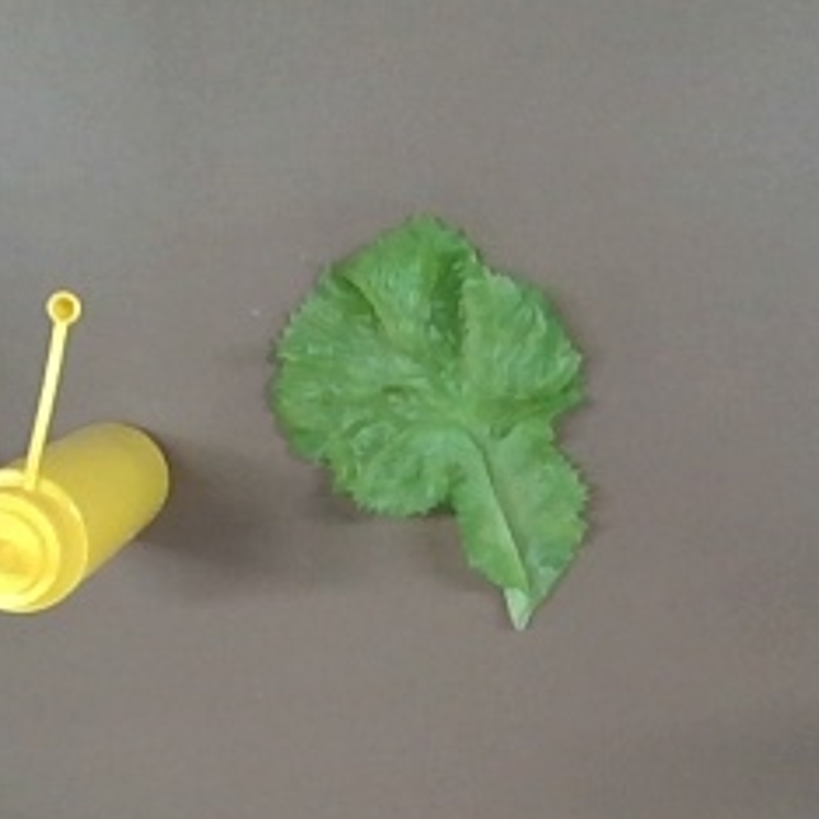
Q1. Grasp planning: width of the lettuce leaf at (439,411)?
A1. 5.6 in.

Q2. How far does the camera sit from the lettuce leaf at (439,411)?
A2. 21.8 in.

